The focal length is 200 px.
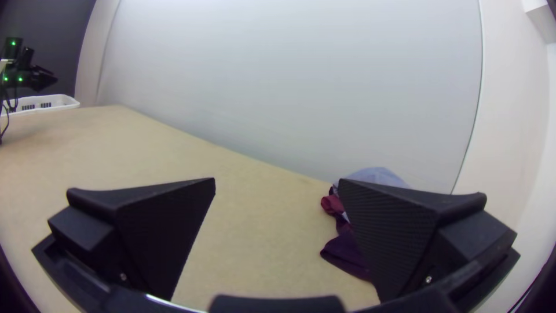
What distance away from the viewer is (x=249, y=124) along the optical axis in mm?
640

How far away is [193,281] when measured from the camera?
0.517 ft

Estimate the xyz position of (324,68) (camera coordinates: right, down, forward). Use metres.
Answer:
(0.137, -0.194, 0.571)

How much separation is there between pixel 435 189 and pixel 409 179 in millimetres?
138

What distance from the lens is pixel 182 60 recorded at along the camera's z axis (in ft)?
2.161

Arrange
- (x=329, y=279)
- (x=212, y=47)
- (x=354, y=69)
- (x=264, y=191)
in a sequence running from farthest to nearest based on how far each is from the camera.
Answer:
(x=212, y=47)
(x=354, y=69)
(x=264, y=191)
(x=329, y=279)

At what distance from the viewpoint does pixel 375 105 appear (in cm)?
55.7

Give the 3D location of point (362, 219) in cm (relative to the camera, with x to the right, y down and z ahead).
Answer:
(3.8, 3.9, 7.8)

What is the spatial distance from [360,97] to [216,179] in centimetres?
46.1

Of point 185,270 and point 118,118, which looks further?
point 118,118

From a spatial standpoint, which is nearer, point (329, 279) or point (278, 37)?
point (329, 279)

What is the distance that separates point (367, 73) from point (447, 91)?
0.319 meters

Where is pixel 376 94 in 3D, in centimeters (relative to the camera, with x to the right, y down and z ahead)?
(30.1, -11.9, 55.1)

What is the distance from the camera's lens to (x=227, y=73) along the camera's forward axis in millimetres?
631

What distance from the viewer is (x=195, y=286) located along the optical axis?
153 mm

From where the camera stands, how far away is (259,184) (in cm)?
44.5

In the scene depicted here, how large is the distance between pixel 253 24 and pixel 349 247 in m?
0.656

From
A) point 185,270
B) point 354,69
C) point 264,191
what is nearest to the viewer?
point 185,270

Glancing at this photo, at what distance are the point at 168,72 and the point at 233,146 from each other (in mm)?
405

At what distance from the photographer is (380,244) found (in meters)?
0.062

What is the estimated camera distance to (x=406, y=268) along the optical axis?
4.5 cm

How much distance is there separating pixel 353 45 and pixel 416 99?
27.0 centimetres

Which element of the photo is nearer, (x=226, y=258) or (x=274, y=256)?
(x=226, y=258)
